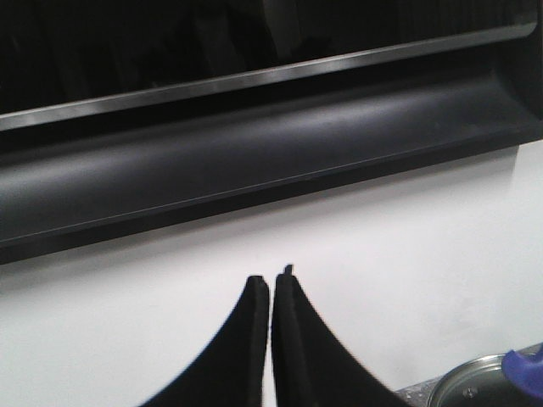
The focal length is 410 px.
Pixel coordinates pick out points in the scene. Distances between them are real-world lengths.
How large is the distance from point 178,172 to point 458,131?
31.8cm

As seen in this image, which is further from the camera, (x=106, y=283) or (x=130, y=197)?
(x=106, y=283)

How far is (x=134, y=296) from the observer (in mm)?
475

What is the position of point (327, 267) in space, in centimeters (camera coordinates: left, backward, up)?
(-7.0, -52.3, -10.4)

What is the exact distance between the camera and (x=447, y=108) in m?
0.491

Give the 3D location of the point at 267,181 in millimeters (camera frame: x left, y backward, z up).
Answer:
(5, -430, 4)

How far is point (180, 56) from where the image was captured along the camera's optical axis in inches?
17.74

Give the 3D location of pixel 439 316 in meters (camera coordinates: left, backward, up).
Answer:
(-0.227, -0.567, -0.179)

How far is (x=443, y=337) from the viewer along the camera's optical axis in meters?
0.574

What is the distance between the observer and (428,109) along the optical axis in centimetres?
48.8

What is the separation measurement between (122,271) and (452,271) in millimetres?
419

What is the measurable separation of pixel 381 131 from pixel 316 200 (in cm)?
11.3

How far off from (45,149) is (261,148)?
21.3cm

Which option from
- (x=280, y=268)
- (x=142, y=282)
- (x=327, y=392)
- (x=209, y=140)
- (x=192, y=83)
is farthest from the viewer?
(x=280, y=268)

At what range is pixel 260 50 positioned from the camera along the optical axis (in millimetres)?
465

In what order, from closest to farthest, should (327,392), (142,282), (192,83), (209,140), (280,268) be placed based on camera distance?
(327,392)
(192,83)
(209,140)
(142,282)
(280,268)

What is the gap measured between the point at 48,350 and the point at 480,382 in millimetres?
435

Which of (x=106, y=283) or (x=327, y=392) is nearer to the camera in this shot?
(x=327, y=392)

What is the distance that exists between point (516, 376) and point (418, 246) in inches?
10.56

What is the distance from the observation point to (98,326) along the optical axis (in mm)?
471

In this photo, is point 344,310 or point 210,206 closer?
point 210,206

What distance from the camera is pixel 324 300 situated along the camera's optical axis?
529mm

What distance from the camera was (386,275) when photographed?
0.542 metres
